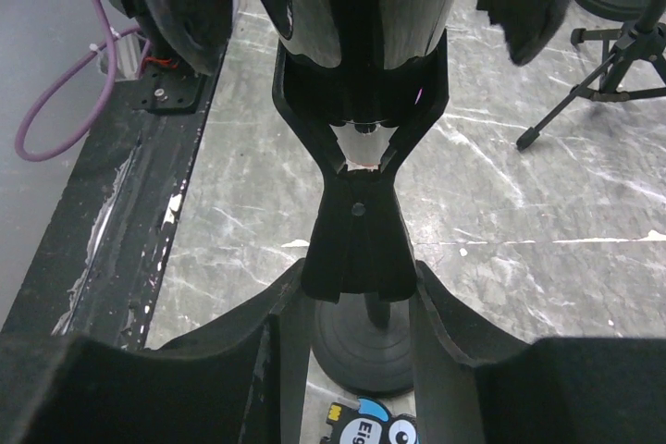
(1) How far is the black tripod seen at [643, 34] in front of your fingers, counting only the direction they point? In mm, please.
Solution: 244 mm
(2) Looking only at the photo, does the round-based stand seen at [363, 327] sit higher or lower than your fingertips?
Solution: lower
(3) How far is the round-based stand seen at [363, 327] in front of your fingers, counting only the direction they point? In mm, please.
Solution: 51 mm
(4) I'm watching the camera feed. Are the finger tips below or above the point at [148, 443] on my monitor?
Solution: above
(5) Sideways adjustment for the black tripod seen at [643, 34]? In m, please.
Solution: 0.222 m right
